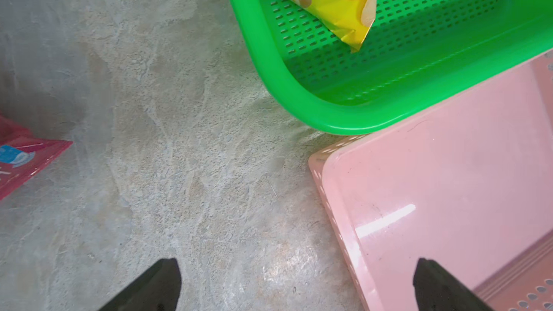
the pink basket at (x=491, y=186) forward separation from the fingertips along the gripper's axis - 169 millimeters
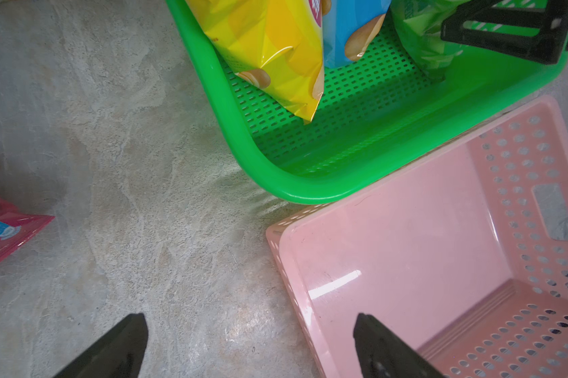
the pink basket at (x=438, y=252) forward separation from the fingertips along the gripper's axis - 163 millimeters
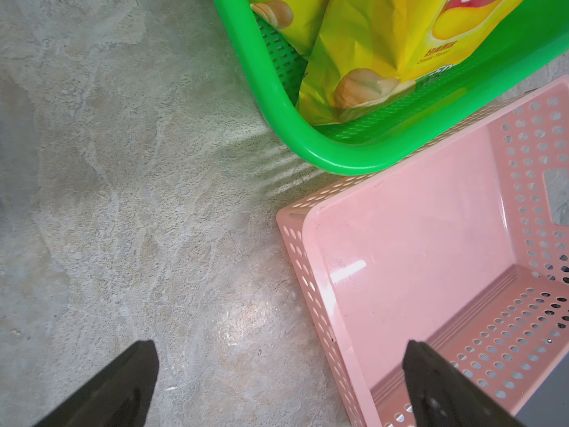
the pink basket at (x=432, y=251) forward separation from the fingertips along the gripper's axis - 188 millimeters
